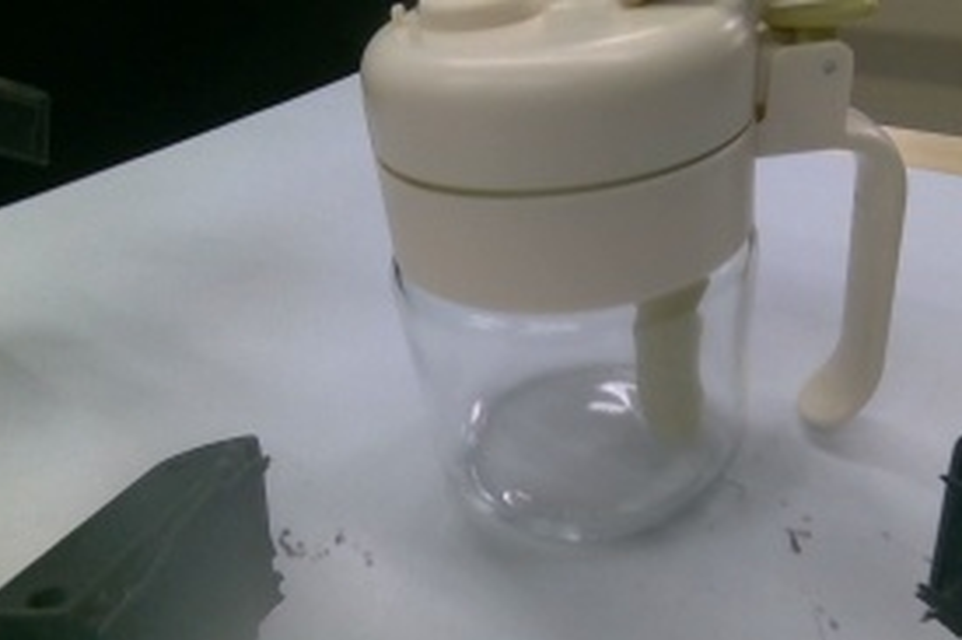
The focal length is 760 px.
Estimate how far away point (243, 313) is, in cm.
30.0
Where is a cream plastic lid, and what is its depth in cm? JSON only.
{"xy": [533, 96], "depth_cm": 12.3}
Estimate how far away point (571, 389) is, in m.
0.159
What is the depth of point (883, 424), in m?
0.210
